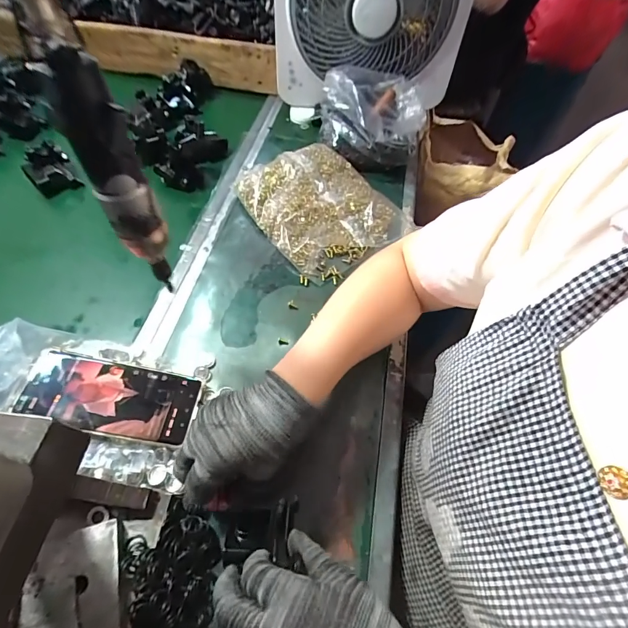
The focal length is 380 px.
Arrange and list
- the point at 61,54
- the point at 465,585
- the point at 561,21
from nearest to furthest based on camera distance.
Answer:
the point at 61,54 → the point at 465,585 → the point at 561,21

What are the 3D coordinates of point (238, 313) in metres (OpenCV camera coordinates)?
(-0.098, 0.000, 0.489)

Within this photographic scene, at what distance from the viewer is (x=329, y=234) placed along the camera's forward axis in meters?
0.565

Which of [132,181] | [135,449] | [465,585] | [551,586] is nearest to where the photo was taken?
[551,586]

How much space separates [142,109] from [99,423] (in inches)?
24.64

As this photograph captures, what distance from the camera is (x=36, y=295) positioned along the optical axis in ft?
1.568

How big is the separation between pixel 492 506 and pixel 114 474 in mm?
317

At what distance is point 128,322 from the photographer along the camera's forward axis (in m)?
0.482

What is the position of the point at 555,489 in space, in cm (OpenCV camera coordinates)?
(13.0, 9.4, 20.3)

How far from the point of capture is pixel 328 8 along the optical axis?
643 mm

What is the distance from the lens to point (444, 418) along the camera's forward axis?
27.2cm

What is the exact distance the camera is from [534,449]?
218 mm

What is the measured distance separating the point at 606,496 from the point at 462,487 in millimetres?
79

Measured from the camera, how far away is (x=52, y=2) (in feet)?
0.650

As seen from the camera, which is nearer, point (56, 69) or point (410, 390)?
point (56, 69)

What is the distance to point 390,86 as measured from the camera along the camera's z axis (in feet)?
2.144

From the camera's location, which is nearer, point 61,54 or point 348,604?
point 61,54

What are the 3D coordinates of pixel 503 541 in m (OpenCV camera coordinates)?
(0.108, 0.129, 0.215)

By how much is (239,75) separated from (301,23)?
0.192m

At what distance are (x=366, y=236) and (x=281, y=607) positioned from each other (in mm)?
456

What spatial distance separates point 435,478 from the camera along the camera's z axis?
27.3 cm

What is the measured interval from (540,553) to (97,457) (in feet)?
1.162

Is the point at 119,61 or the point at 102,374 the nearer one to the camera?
the point at 102,374
